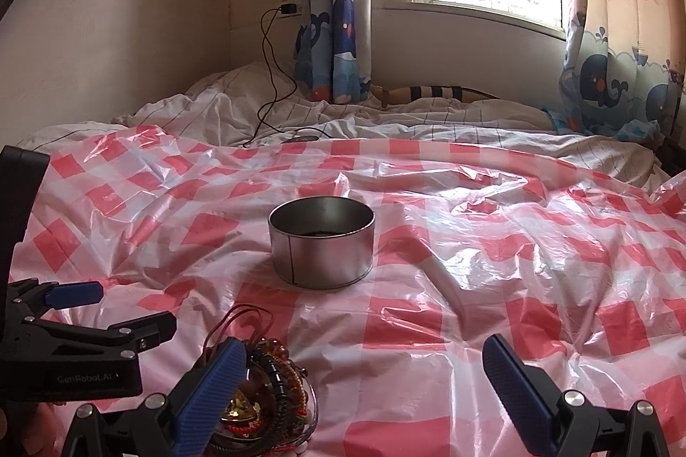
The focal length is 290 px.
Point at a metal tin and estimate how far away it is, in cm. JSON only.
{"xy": [319, 262], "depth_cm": 24.0}
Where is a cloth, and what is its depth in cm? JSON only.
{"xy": [611, 286], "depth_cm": 22.6}
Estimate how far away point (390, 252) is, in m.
0.297
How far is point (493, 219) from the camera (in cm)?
35.5
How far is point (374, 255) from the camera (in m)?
0.296
